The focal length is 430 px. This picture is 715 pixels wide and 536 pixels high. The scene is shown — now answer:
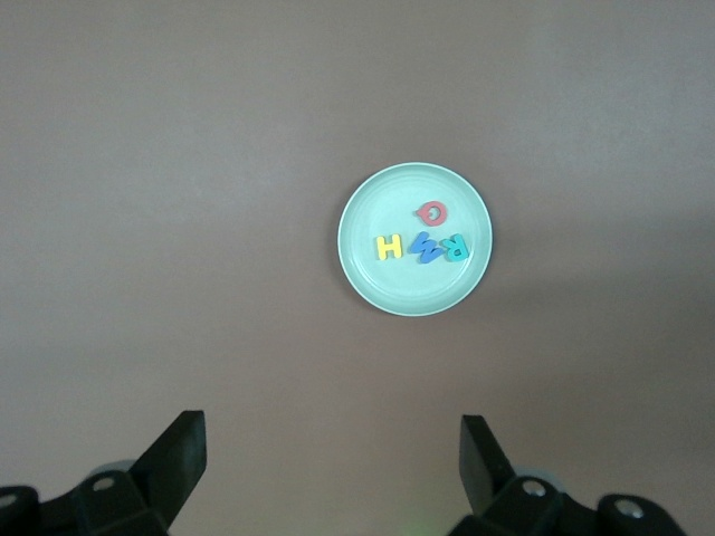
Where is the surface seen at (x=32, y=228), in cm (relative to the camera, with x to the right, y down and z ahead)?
(-44.8, -6.1, 58.5)

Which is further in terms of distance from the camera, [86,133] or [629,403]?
[629,403]

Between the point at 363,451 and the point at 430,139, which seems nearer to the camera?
the point at 430,139

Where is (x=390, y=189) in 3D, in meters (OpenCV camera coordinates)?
(0.039, -0.109, 0.569)

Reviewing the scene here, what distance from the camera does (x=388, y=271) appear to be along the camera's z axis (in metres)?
0.588

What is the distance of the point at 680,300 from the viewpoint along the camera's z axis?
59.6cm

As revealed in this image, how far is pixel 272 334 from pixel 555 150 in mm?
456

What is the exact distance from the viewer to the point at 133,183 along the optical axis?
22.64 inches

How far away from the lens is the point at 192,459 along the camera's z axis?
5.49 inches

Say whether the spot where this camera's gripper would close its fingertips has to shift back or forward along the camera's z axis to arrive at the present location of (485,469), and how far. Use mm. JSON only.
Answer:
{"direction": "back", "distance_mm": 47}

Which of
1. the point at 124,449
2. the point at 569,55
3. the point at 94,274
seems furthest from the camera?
the point at 124,449

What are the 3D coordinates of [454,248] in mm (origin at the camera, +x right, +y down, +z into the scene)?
(124, -32, 576)

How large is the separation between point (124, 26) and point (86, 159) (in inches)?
6.93

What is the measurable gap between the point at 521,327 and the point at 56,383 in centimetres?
67.1

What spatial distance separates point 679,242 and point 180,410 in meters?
0.739

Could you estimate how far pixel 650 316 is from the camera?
600 millimetres

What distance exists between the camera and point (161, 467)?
117 millimetres

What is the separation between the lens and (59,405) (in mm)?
628

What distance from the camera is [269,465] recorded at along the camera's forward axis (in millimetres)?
642

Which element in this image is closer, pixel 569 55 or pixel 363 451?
pixel 569 55

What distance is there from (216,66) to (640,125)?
554mm

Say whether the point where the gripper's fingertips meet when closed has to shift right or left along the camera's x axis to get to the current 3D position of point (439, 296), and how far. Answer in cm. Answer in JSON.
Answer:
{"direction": "right", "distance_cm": 11.6}

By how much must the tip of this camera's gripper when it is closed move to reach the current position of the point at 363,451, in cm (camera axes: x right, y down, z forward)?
(1.4, 20.2, 47.3)

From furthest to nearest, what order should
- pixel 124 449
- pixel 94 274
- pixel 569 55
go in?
pixel 124 449 > pixel 94 274 > pixel 569 55

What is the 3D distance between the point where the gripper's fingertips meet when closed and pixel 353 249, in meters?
0.424

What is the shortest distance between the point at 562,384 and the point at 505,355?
95 millimetres

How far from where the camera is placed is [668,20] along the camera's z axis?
21.17 inches
